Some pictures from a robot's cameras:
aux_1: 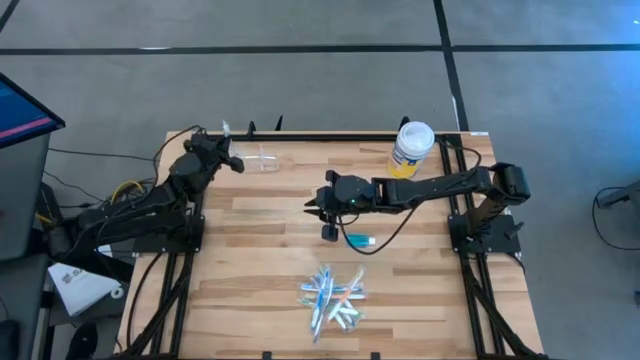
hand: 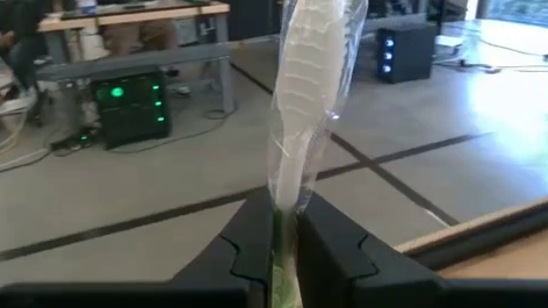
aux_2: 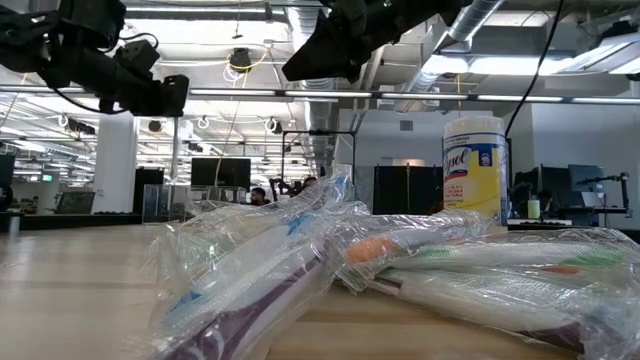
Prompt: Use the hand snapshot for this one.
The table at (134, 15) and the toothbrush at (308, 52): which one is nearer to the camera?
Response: The toothbrush

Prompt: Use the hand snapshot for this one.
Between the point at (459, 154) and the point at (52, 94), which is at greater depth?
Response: The point at (52, 94)

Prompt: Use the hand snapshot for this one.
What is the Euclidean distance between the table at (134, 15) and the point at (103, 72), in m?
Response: 0.47 meters

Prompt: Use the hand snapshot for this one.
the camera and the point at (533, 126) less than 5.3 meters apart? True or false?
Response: True

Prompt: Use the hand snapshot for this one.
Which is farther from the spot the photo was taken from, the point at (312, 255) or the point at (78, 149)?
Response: The point at (78, 149)

